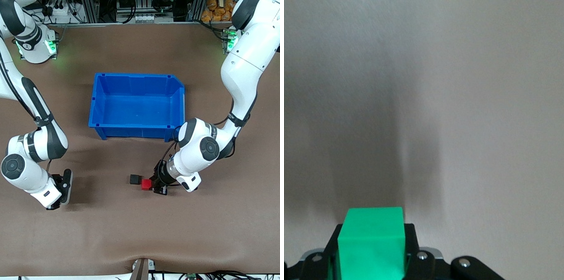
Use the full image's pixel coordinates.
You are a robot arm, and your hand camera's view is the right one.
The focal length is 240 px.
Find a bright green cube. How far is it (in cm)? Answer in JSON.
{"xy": [374, 254], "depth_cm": 11.6}
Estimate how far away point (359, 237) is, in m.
0.116
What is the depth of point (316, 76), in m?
0.166
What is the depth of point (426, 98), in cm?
17.4
